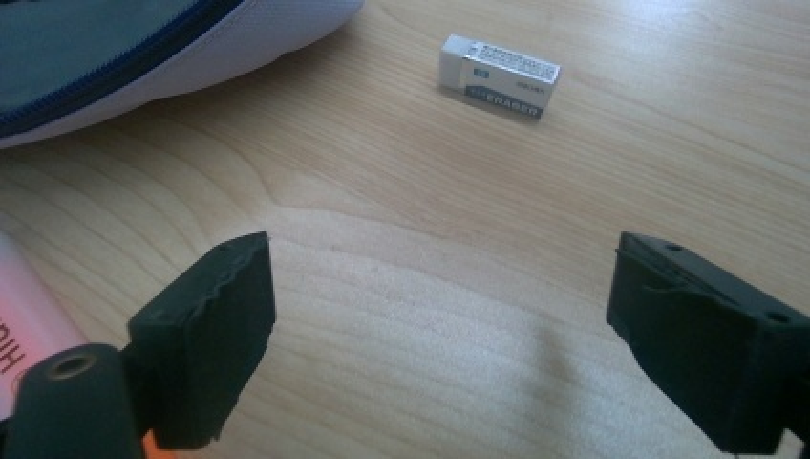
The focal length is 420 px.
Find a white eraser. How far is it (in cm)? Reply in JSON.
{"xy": [499, 77], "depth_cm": 15.1}
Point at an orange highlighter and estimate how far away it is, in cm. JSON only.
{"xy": [33, 306], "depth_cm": 11.4}
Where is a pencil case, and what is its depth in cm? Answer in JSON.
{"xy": [172, 58], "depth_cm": 12.1}
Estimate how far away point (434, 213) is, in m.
0.140
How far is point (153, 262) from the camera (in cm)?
13.3
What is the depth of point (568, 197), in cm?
14.2
